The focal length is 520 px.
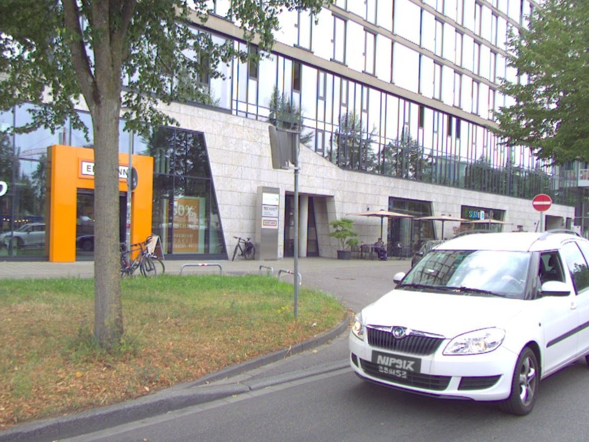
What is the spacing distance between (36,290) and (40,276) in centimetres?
198

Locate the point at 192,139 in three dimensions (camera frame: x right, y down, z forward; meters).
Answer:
(-7.09, -5.44, 35.70)

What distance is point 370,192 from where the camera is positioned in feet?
105

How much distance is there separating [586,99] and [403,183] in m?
16.7

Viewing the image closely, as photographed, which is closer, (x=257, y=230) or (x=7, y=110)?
(x=7, y=110)

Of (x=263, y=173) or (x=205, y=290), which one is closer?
(x=205, y=290)

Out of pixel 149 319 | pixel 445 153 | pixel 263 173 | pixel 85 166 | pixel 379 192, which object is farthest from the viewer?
pixel 445 153

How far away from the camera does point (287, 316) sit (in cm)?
841

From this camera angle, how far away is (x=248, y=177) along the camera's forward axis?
24.7m

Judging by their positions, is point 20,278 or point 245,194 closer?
point 20,278

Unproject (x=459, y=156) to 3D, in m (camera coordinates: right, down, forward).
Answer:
(12.08, -4.55, 40.63)

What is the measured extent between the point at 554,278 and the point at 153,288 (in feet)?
25.3

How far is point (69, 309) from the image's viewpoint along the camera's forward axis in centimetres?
798

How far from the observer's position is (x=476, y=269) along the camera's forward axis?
7.39m

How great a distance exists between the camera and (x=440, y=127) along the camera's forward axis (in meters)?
38.3

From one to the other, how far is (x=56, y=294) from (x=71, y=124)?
10.5 meters

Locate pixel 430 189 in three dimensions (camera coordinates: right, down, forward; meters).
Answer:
(9.23, -2.08, 37.29)

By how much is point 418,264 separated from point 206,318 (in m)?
3.36

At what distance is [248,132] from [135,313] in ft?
57.5

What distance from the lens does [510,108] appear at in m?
23.0

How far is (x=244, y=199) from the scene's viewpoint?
24.5 metres

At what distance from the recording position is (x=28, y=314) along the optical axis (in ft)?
24.5

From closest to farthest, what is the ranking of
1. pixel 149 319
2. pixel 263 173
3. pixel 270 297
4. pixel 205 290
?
pixel 149 319, pixel 270 297, pixel 205 290, pixel 263 173
